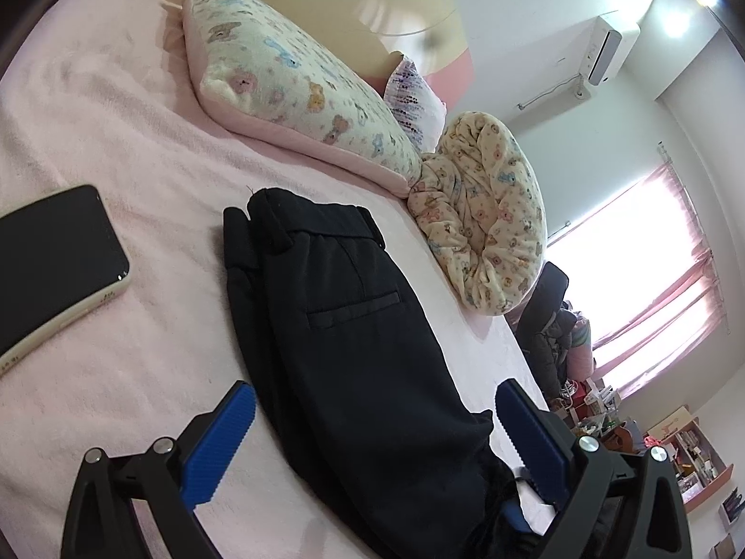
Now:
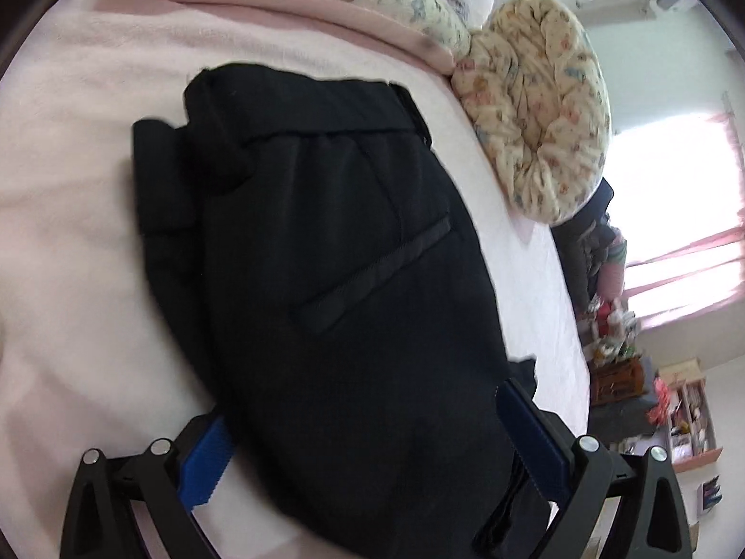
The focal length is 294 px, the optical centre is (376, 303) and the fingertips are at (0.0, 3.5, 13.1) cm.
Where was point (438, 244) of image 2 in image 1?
[390, 307]
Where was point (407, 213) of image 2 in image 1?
[368, 283]
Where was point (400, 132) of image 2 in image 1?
[363, 238]
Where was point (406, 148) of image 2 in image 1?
[367, 247]
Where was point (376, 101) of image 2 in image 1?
[348, 218]
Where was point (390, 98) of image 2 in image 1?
[357, 217]
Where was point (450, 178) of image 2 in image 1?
[396, 270]
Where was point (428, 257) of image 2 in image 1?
[382, 312]
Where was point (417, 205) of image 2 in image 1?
[374, 280]
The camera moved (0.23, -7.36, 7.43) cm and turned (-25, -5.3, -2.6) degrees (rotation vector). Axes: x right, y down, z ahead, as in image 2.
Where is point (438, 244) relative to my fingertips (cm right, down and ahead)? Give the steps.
In image 1: (390, 307)
Lens distortion: small
With the camera's turn undone = (390, 307) rotated by (25, 5.3, 2.6) degrees = (424, 171)
Parallax in y = 171 - 244 = -73 px
Pixels from centre = 171 - 303 = -132 px
Depth = (focal length * move down - pixels from centre * move ahead) / parallax = (294 * (-7.36) - (-132) * 7.43) / (-73) = (-2163.84 - (-980.76)) / (-73) = -1183.08 / (-73) = 16.2 cm
Right of the camera = (x - centre x) * depth / focal length = (438 - 376) * 16.2 / 294 = 3.4 cm
Down from the camera = (y - centre y) * depth / focal length = (244 - 303) * 16.2 / 294 = -3.3 cm
Offset = (right, down, depth) - fingertips = (3.4, -3.3, 16.2) - (0.0, 3.5, 13.1) = (3.4, -6.8, 3.1) cm
Between the fingers? no
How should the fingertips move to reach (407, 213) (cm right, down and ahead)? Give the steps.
In image 1: (368, 283)
Lens distortion: small
With the camera's turn undone = (368, 283) rotated by (25, 5.3, 2.6) degrees = (401, 141)
Parallax in y = 141 - 213 = -72 px
Pixels from centre = 141 - 303 = -162 px
Depth = (focal length * move down - pixels from centre * move ahead) / parallax = (294 * (-7.36) - (-162) * 7.43) / (-72) = (-2163.84 - (-1203.66)) / (-72) = -960.18 / (-72) = 13.3 cm
Right of the camera: about 1.5 cm
Down from the camera: about -4.2 cm
Offset = (right, down, depth) - fingertips = (1.5, -4.2, 13.3) - (0.0, 3.5, 13.1) = (1.5, -7.7, 0.2) cm
Between the fingers? no
